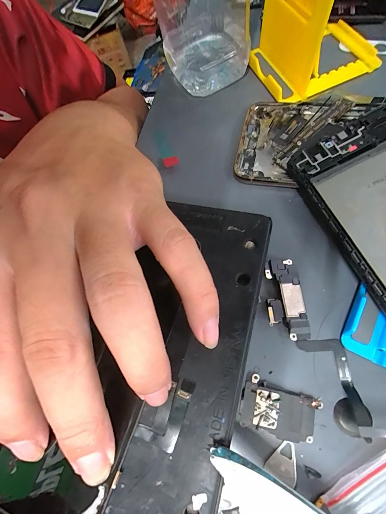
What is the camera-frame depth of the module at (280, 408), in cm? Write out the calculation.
Opposite edges: (241, 397), (314, 425)
Actual size across the view ≈ 3.6 cm
Apparent size = √((314 − 241)² + (425 − 397)²) = 78 px
Focal length ≈ 250 px
Distance = focal length × actual size / apparent size = 250 × 3.6 / 78 = 11.5 cm
